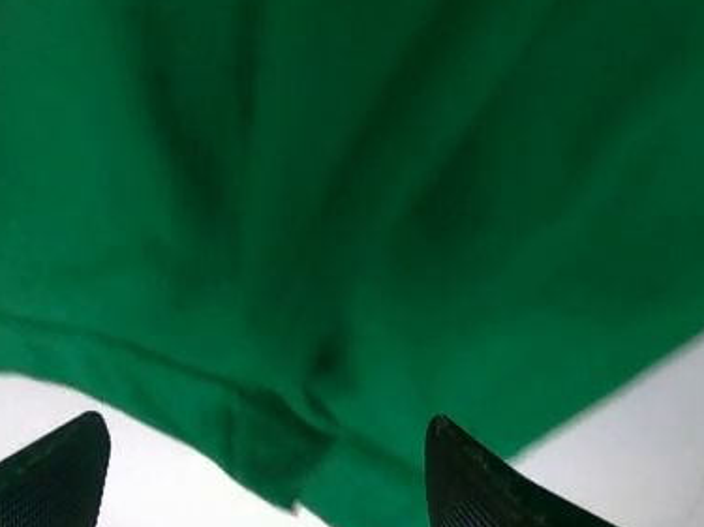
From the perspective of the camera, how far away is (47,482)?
0.344 ft

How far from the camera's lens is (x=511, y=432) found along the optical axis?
199 millimetres

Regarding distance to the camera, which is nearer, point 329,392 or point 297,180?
point 297,180

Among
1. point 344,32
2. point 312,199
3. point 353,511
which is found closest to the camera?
point 344,32

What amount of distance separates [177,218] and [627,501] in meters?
0.16

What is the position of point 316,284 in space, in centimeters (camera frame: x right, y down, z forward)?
(-0.8, 0.5, 17.0)

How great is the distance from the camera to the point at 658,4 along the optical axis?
13.1cm

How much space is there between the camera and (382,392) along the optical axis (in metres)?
0.19

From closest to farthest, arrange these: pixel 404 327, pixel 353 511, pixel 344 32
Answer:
1. pixel 344 32
2. pixel 404 327
3. pixel 353 511

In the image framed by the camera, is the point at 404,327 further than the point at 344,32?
Yes

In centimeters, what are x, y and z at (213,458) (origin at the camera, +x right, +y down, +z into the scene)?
(-3.9, 5.5, 20.3)

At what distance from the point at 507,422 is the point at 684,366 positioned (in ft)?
0.15

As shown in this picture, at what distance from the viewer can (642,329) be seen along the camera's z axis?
17.4 cm

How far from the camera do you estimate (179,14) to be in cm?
13.5

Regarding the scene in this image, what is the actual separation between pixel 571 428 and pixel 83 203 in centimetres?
13.8

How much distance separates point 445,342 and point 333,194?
4.9 cm

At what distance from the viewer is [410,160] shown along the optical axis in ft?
0.50

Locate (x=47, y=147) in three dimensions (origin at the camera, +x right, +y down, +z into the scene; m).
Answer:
(-0.063, -0.024, 0.152)

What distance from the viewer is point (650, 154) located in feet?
0.48

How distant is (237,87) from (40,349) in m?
0.09

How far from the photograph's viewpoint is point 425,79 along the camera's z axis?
14.2 centimetres

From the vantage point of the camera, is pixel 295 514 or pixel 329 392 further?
pixel 295 514

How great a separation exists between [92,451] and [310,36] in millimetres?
85
